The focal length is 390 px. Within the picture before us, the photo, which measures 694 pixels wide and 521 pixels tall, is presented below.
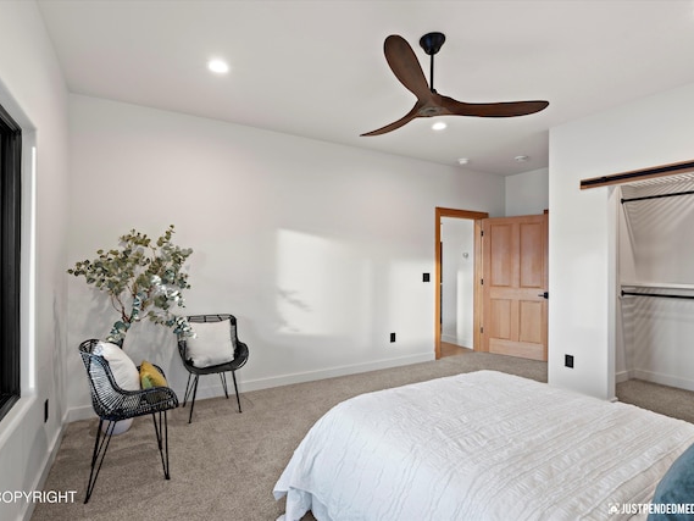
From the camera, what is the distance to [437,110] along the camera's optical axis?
2.44m

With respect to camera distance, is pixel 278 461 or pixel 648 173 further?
pixel 648 173

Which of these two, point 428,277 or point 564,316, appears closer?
point 564,316

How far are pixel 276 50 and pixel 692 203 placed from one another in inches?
166

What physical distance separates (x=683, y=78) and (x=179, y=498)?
4394mm

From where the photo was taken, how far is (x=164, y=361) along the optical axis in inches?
135

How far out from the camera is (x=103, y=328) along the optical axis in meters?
3.20

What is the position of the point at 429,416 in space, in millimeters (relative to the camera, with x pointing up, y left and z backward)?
(-717, -378, -1816)

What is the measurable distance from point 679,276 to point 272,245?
164 inches

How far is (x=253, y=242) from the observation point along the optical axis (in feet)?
12.9

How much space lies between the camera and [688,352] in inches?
160

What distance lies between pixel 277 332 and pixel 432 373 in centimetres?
188

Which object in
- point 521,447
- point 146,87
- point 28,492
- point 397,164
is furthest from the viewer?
point 397,164

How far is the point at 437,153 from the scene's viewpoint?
4873mm

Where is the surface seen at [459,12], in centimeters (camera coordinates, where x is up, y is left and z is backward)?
(136, -61, -217)

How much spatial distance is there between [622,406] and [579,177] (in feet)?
8.04

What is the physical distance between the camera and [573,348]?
3801 millimetres

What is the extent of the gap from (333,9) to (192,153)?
80.9 inches

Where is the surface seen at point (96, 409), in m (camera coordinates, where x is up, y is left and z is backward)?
(-0.84, 1.42, -2.17)

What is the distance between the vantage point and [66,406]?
2.98 metres

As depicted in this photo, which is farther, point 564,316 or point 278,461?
point 564,316

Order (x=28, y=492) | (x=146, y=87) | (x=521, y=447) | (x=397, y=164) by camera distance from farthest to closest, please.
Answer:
(x=397, y=164), (x=146, y=87), (x=28, y=492), (x=521, y=447)

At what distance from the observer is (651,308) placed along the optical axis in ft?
14.3
